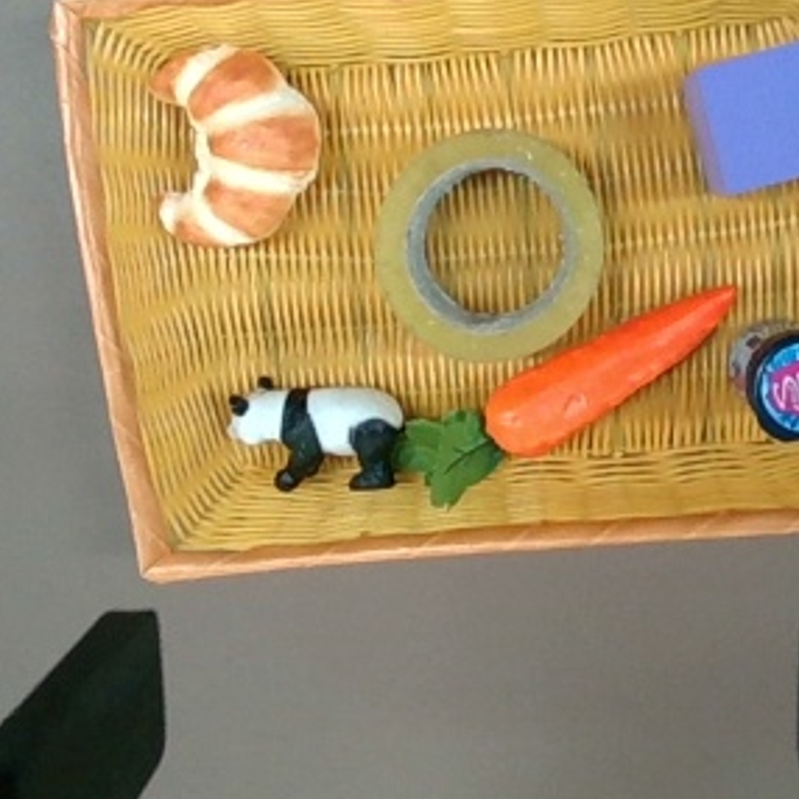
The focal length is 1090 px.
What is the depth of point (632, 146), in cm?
56.5
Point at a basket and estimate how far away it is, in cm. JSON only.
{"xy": [568, 48], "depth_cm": 55.9}
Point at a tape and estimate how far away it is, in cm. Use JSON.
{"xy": [473, 336], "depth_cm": 52.5}
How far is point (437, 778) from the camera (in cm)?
59.4
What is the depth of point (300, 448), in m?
0.551
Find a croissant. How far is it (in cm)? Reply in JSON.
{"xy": [255, 127], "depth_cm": 51.7}
